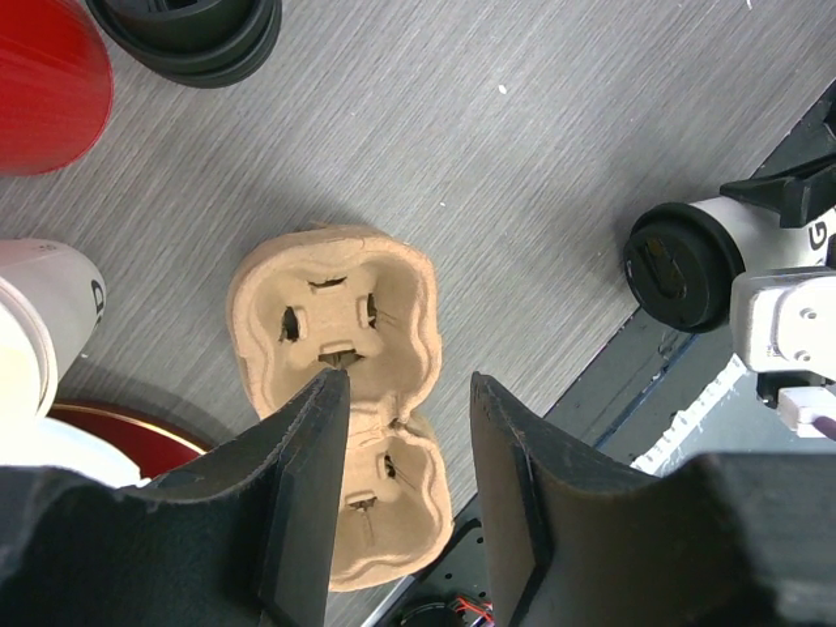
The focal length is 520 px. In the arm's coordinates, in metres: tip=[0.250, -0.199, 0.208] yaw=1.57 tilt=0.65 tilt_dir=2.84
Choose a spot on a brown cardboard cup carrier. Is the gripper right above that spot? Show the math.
Brown cardboard cup carrier: pixel (340, 327)
Spot straight below the gripper: (350, 280)
Error right in the image ≈ -0.007 m
Error up in the image ≈ -0.027 m
Image right, in the arm's axes = (cos(yaw), sin(yaw)) = (cos(1.57), sin(1.57)) = (0.001, 1.000)
Image up, in the arm's axes = (-sin(yaw), cos(yaw)) = (-1.000, 0.001)
Move = error right × image right + error up × image up = -0.007 × (0.001, 1.000) + (-0.027) × (-1.000, 0.001) = (0.027, -0.007) m
Target = tip + move = (0.250, -0.199) + (0.027, -0.007) = (0.277, -0.206) m
Length of the move = √(0.027² + (-0.007)²) = 0.028 m
Lined up (within 0.02 m)? 0.028 ≥ 0.02, so no
